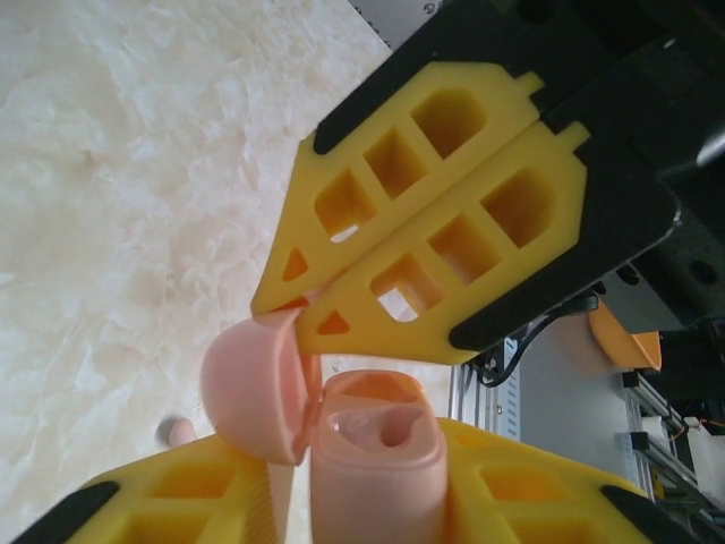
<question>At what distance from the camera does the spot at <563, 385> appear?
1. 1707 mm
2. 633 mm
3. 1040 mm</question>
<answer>2.</answer>
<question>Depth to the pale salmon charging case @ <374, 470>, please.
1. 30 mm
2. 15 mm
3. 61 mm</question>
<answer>3.</answer>
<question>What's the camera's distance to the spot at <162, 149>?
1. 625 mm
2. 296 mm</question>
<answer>2.</answer>
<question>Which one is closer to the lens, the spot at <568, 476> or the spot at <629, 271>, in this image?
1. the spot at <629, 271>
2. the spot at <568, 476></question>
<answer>2.</answer>
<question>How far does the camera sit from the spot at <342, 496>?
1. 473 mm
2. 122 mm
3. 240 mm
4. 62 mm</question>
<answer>4.</answer>
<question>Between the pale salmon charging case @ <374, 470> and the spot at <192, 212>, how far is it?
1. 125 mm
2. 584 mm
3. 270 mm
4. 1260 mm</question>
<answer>3.</answer>
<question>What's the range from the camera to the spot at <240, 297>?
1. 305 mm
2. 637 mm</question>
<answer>1.</answer>
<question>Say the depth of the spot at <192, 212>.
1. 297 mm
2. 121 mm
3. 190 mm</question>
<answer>1.</answer>
